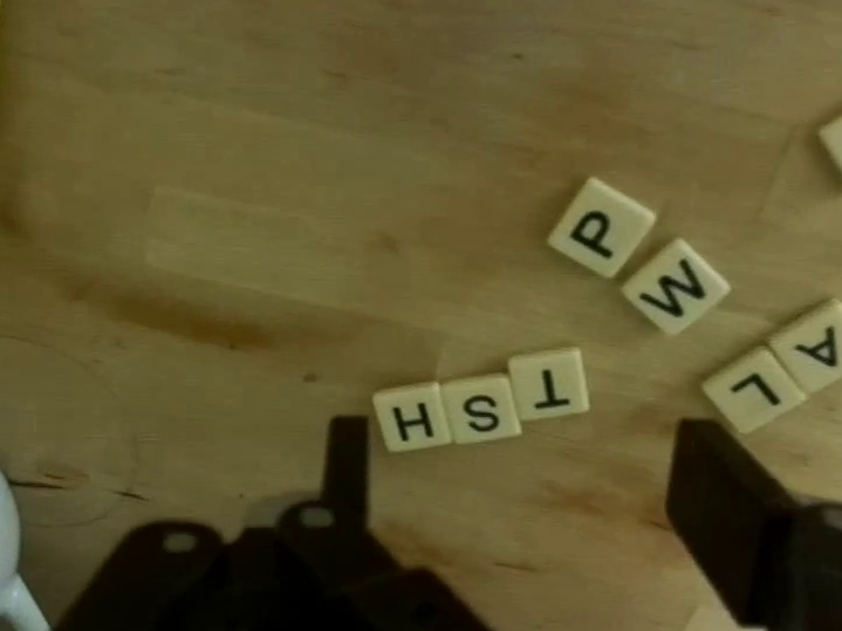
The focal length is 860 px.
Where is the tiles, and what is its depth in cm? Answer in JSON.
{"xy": [483, 410], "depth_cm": 23.3}
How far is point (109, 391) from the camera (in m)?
0.249
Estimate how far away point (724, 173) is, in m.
0.199
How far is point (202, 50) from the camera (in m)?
0.199
